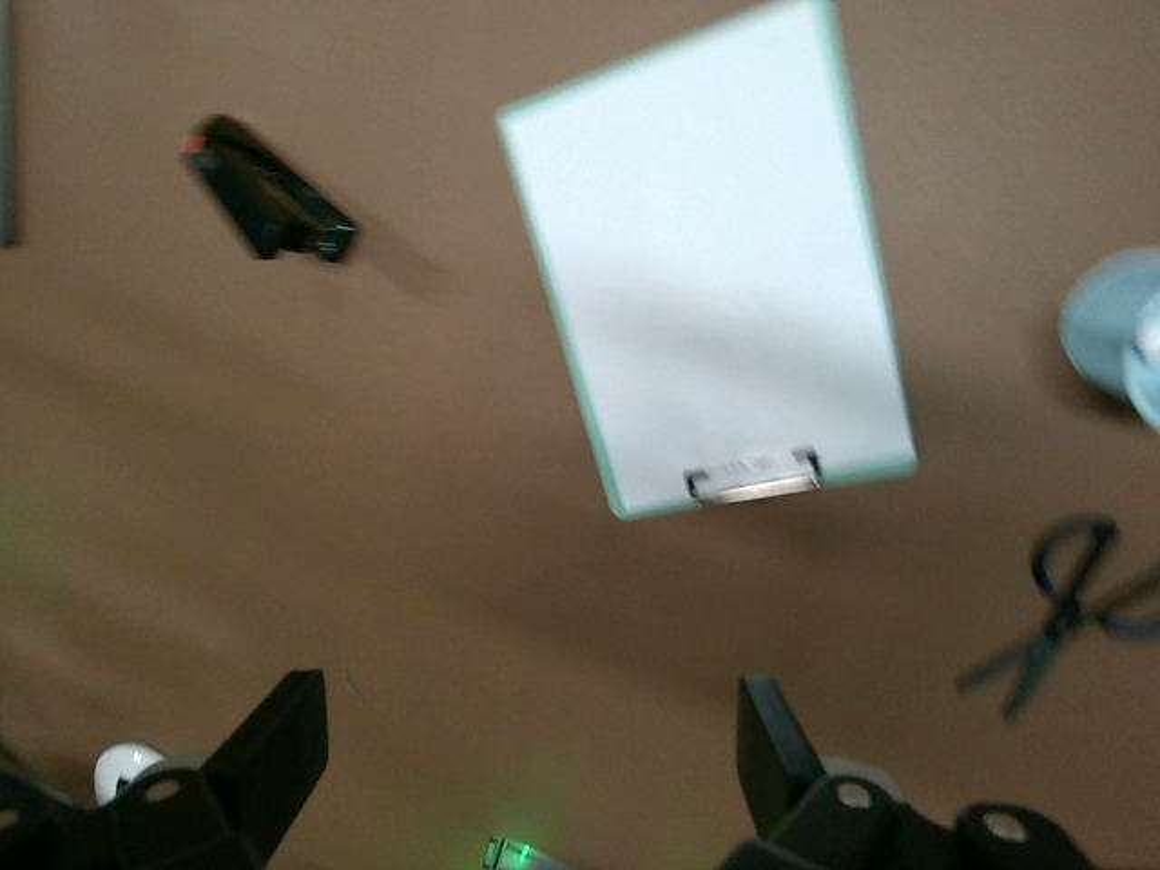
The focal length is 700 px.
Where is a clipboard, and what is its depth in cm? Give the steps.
Location: (709, 251)
Opposite edges: (663, 47), (746, 501)
Size in pixels = sqrt((746 - 663)^2 + (501 - 47)^2) = 462 px
Physical size: about 31.6 cm
Depth = focal length * physical size / size in pixels = 700 * 31.6 / 462 = 47.9 cm
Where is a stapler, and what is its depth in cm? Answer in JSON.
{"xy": [269, 189], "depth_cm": 51.3}
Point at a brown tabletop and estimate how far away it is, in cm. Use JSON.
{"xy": [454, 544], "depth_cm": 60.5}
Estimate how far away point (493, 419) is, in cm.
56.2
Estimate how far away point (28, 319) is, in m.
0.667
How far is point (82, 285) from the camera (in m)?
0.637
